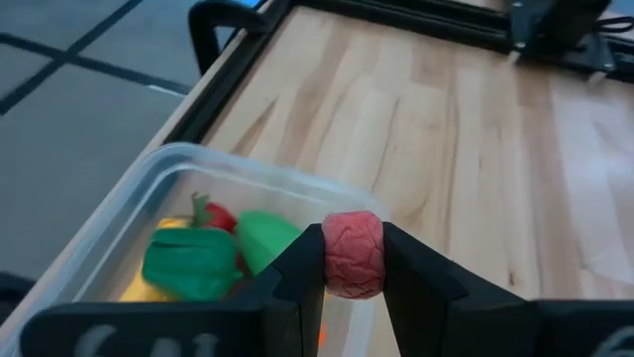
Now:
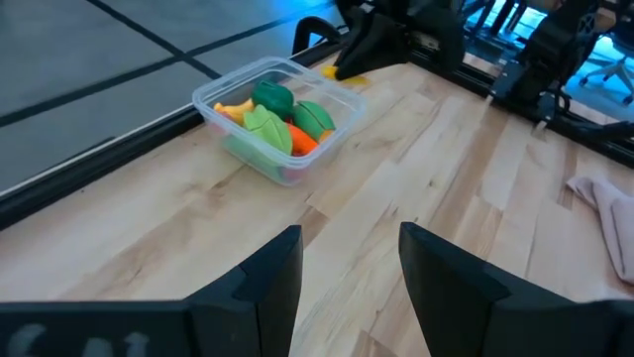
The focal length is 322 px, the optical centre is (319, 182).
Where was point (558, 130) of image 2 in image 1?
[617, 75]
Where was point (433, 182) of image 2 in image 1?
[514, 276]
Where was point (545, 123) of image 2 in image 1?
[604, 74]
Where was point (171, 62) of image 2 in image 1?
[55, 69]
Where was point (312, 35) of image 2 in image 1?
[218, 29]
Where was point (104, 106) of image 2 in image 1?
out of view
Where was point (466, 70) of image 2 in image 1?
[463, 14]
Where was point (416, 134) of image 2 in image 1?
[447, 173]
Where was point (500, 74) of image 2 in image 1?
[510, 6]
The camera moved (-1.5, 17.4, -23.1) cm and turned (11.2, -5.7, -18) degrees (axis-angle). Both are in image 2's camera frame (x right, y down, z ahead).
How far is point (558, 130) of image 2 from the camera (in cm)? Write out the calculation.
Match in image 1: (617, 75)
Lens distortion: small
Corrected for the turn = (617, 75) rotated by (-11.2, 5.7, 18) degrees = (687, 242)
Shift in x = 687 - 558 = 129 px
Pixels from centre = 687 - 319 = 368 px
Depth = (focal length × move right - pixels from centre × move ahead) / shift = (322 × (-1.5) - 368 × (-23.1)) / 129 = (-483 - (-8500.8)) / 129 = 8017.8 / 129 = 62.2 cm
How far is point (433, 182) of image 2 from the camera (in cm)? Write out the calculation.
Match in image 1: (514, 276)
Lens distortion: small
Corrected for the turn = (514, 276) rotated by (-11.2, 5.7, 18) degrees = (527, 432)
Shift in y = 432 - 182 = 250 px
Pixels from centre = 432 - 182 = 250 px
Depth = (focal length × move down - pixels from centre × move ahead) / shift = (322 × 17.4 - 250 × (-23.1)) / 250 = (5602.8 - (-5775)) / 250 = 11377.8 / 250 = 45.5 cm
